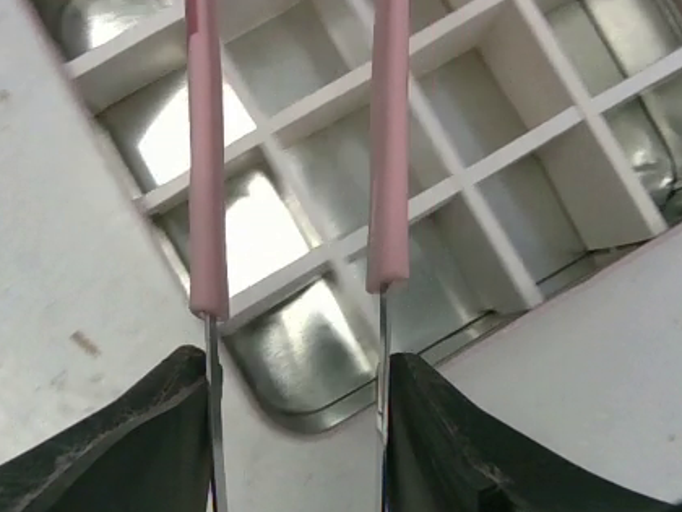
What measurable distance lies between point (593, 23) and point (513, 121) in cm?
5.1

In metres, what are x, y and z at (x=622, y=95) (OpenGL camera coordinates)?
(0.088, 0.050, -0.226)

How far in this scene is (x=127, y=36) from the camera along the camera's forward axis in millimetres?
210

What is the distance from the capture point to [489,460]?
0.279 feet

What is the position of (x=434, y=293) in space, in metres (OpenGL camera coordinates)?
(0.034, -0.014, -0.265)

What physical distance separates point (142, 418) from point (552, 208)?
0.206 m

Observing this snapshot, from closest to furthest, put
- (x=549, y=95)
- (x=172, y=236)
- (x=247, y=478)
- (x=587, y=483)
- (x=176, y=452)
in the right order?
(x=587, y=483) < (x=176, y=452) < (x=172, y=236) < (x=549, y=95) < (x=247, y=478)

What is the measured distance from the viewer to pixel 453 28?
0.727ft

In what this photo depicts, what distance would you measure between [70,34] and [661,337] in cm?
25.1

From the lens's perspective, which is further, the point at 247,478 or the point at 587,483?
the point at 247,478

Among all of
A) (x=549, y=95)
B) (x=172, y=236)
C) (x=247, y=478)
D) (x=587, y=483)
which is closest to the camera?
(x=587, y=483)

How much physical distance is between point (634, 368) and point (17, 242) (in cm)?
23.7

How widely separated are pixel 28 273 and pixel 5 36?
0.090 m

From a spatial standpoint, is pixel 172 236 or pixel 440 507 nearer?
pixel 440 507

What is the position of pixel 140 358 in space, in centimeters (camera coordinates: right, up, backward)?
(-7.4, -3.8, -25.6)

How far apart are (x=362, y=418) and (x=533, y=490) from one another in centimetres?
19.2

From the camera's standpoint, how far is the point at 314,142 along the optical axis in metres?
0.260

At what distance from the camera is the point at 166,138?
26.0 cm

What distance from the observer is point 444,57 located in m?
0.254

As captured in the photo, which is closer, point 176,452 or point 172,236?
point 176,452

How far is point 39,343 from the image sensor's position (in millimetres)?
253

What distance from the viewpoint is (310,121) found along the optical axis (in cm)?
22.6

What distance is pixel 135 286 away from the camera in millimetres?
258
